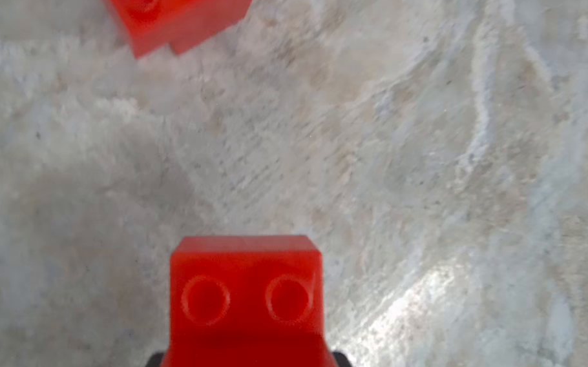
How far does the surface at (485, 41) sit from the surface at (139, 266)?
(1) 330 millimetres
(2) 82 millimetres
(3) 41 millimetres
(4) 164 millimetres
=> 4
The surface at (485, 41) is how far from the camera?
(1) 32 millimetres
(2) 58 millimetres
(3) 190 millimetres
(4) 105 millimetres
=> 3
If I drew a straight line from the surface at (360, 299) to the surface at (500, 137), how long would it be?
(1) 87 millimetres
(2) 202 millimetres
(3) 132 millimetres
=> 1
